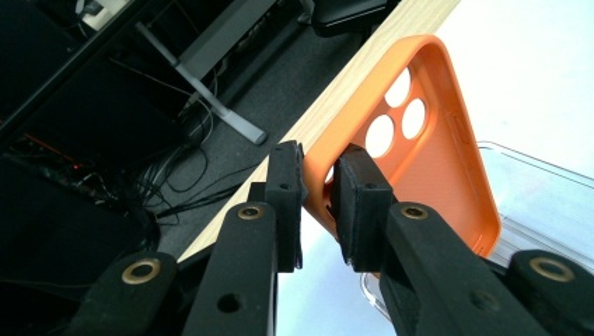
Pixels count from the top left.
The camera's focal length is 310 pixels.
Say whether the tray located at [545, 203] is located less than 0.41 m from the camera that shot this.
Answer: yes
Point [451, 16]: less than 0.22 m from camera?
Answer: no
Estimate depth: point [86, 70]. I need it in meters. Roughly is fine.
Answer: 0.76 m
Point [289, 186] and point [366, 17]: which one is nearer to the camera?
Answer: point [289, 186]
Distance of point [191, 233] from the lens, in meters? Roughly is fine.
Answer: 1.33 m
